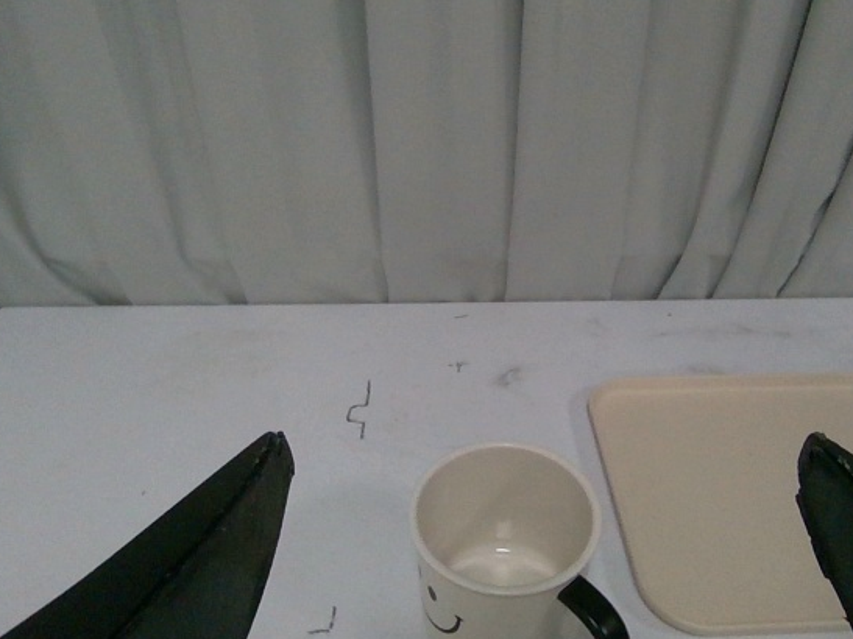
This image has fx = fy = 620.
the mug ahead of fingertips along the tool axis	18.5 cm
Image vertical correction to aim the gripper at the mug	Down
